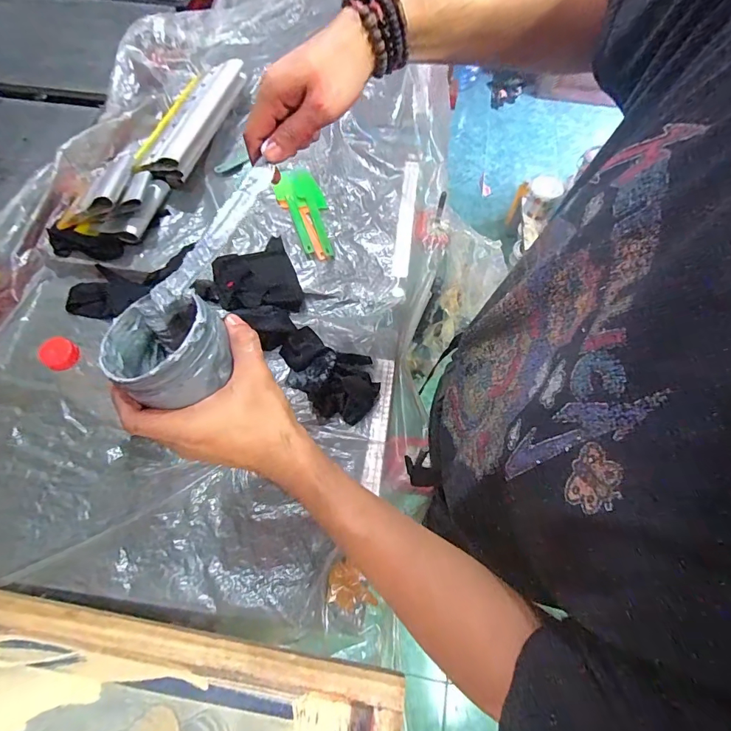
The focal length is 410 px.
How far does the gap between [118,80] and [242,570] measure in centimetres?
116.5

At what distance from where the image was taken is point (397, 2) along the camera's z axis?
31.3 cm

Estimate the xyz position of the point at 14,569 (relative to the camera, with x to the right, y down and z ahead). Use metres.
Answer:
(-0.445, 0.258, 0.519)

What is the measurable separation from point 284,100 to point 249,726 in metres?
0.628

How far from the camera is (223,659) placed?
44.6cm

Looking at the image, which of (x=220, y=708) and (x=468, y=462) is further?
(x=220, y=708)

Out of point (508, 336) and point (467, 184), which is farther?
point (467, 184)

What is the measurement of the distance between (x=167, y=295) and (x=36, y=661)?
489 mm

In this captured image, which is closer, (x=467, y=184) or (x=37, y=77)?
(x=37, y=77)

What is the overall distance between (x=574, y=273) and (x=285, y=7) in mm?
1453

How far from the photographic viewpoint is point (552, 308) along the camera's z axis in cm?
27.2

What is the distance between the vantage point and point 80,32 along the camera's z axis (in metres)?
1.182

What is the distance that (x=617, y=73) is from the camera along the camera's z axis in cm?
32.7

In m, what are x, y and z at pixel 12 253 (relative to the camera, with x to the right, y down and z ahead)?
(-0.655, -0.208, 0.758)

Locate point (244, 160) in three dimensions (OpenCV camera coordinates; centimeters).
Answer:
(-27.1, -45.9, 91.5)

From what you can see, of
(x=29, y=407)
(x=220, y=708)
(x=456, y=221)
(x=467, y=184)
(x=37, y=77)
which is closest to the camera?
(x=220, y=708)

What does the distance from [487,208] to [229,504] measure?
2028 mm

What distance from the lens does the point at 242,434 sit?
31.5 centimetres

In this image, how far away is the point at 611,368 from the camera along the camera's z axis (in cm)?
18.8

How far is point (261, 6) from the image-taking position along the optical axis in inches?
47.67

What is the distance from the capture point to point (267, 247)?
79.1cm

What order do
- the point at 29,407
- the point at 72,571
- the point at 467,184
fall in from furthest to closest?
the point at 467,184
the point at 29,407
the point at 72,571

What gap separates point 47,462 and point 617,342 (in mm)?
716
